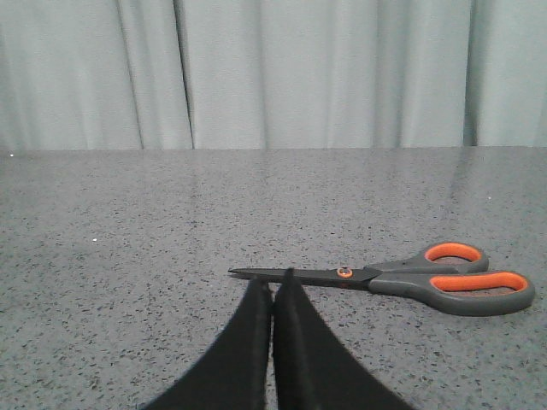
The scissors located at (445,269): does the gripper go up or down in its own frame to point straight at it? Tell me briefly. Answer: You'd move down.
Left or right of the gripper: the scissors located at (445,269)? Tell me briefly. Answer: Right for the scissors located at (445,269).
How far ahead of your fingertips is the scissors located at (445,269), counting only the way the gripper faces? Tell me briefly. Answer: The scissors located at (445,269): 15.7 cm.
